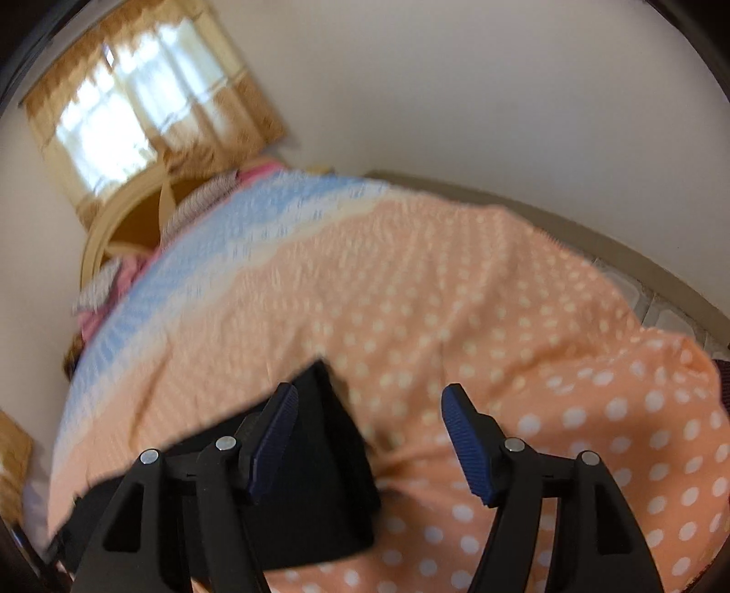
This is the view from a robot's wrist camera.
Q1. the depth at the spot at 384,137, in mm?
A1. 1328

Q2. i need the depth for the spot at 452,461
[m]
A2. 0.123

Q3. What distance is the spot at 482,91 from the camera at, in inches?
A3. 27.4

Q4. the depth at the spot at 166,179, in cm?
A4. 128.2

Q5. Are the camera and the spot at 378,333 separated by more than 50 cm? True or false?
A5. false

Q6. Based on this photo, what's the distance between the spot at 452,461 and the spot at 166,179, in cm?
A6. 198.3

